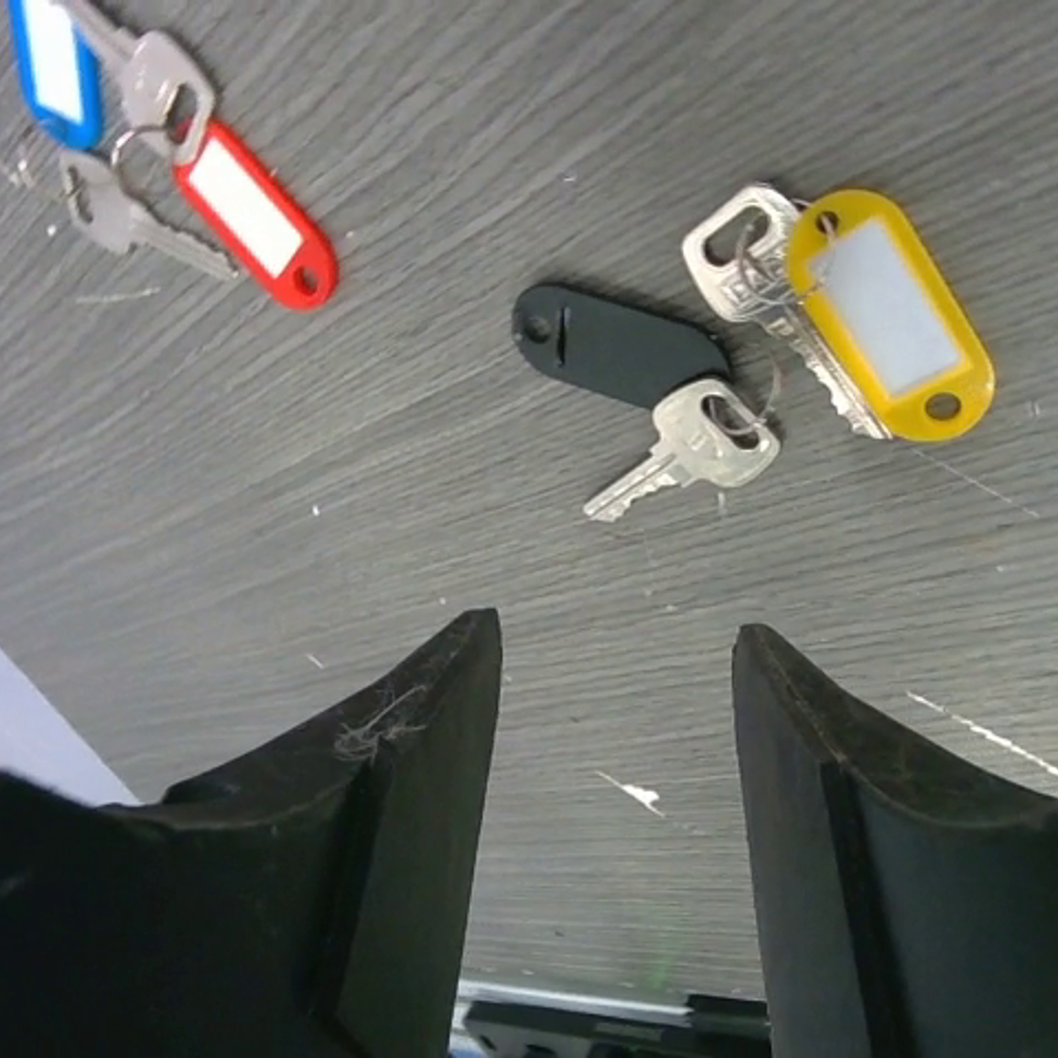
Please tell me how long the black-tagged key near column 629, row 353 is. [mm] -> approx. 42 mm
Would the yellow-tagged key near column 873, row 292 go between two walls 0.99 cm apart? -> nope
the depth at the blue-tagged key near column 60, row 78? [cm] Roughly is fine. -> approx. 20 cm
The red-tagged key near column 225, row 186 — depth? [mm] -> approx. 194 mm
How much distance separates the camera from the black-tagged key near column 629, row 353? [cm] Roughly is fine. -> approx. 17 cm
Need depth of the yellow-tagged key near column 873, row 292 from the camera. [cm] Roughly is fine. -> approx. 15 cm
